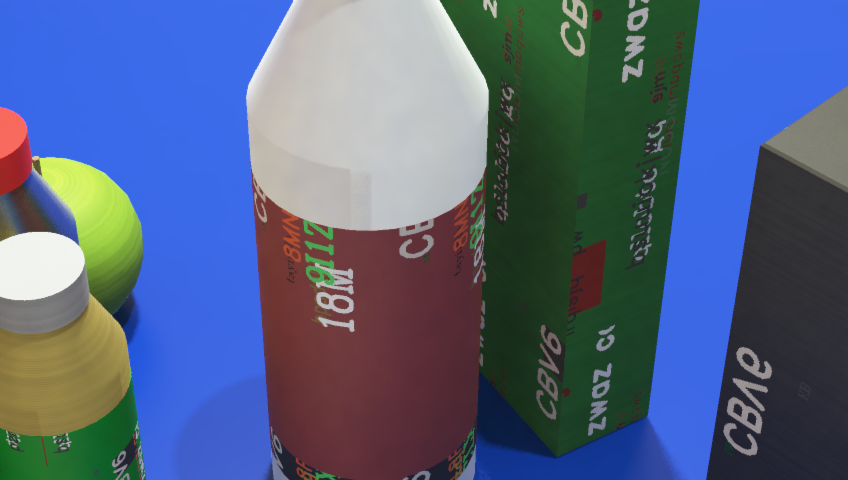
<question>farther from camera: the spot at pixel [35, 52] or the spot at pixel [764, 178]?</question>
<answer>the spot at pixel [35, 52]</answer>
<question>31 centimeters — is the spot at pixel [685, 206] closer than that to the camera?</question>
<answer>nope</answer>
<question>camera to the spot at pixel [29, 123] distance pls
(in centimetres)</question>
<answer>74.8 centimeters</answer>
